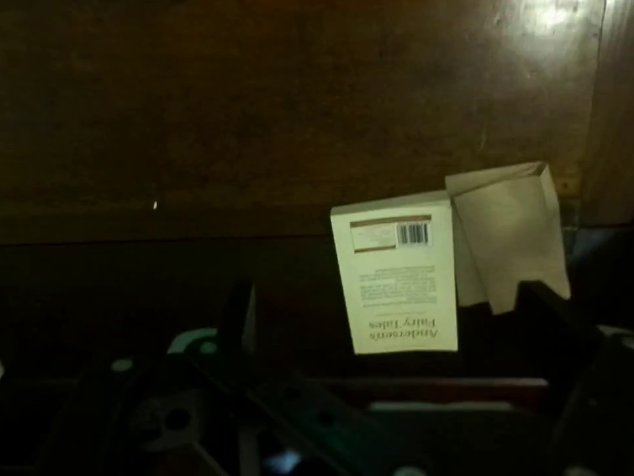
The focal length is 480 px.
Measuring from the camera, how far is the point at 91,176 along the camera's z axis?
55.2 centimetres

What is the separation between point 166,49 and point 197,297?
30.0 cm

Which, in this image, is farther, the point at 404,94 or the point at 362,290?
the point at 362,290

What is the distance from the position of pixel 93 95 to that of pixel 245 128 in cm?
16.6

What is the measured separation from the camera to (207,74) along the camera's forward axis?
0.49 m

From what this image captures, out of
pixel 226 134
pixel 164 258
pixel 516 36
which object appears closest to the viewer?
pixel 516 36

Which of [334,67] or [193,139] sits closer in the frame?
[334,67]

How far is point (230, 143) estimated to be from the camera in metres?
0.52

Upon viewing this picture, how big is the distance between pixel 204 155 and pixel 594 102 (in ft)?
1.31

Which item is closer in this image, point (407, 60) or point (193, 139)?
point (407, 60)

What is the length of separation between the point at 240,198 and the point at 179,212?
0.08 meters

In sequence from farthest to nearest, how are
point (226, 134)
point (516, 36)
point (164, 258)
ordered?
point (164, 258)
point (226, 134)
point (516, 36)

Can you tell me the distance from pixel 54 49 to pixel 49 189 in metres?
0.16

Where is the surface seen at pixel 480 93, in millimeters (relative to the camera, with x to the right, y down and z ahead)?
(161, -142, 485)

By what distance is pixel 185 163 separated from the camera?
1.763ft

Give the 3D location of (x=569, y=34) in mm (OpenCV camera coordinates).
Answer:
(232, -188, 458)

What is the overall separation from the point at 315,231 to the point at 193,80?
0.21 meters

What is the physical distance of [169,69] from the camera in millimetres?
492

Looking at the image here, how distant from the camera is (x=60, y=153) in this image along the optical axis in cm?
54.1

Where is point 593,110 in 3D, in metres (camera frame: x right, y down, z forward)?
(0.271, -0.126, 0.488)

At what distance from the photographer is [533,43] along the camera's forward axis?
1.515 feet

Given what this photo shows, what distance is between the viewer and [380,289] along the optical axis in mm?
559

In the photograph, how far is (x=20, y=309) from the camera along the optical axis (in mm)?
646
